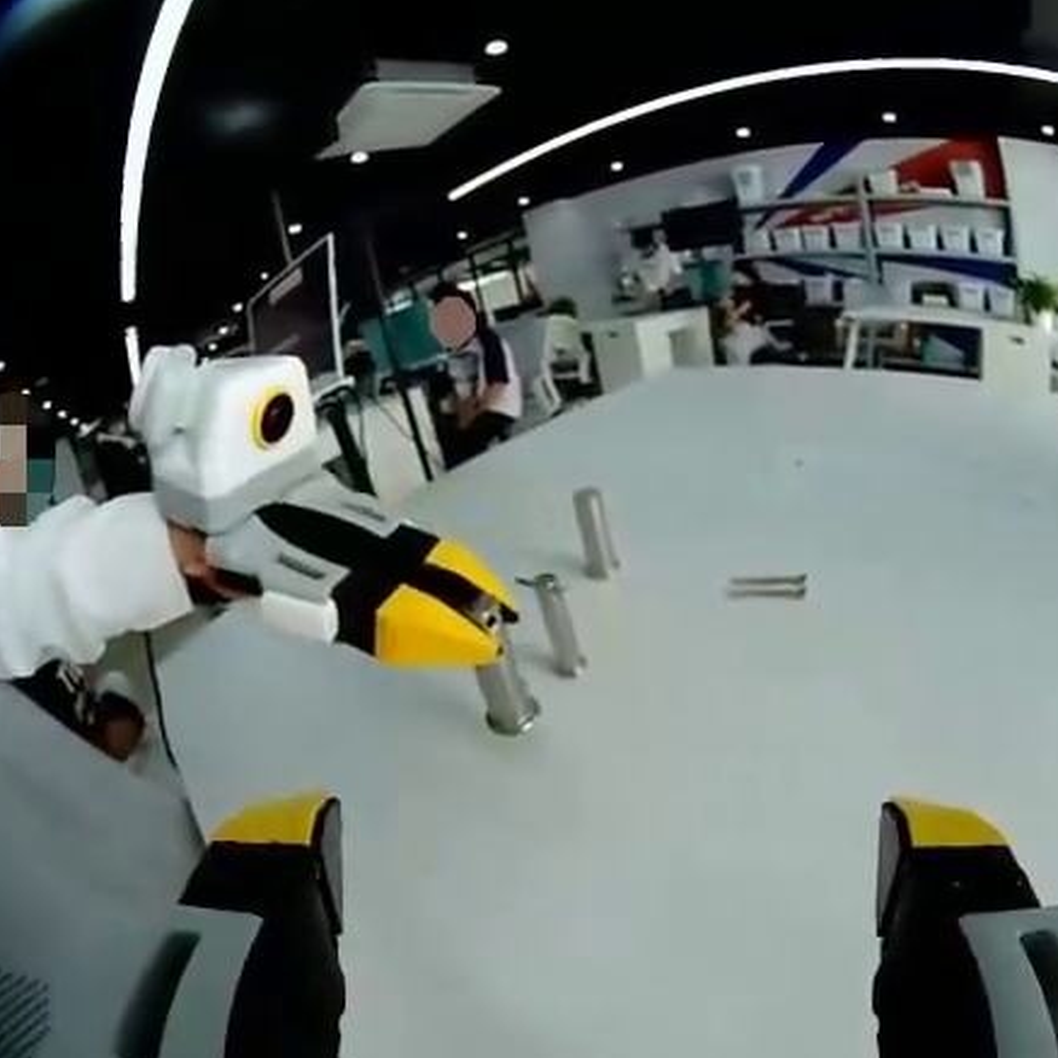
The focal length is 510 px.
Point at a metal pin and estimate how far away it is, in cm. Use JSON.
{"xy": [588, 503], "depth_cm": 35.3}
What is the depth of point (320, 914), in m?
0.070
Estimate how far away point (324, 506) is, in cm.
21.7
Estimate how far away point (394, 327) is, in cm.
165.6
